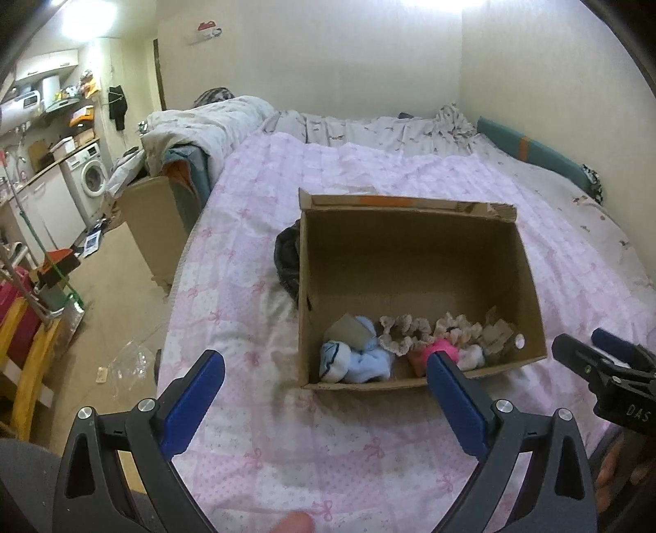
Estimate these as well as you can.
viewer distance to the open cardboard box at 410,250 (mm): 339
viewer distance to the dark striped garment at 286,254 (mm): 380
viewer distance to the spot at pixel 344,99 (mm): 1338
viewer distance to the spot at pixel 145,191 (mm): 629
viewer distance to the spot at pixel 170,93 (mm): 1089
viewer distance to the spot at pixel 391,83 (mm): 1261
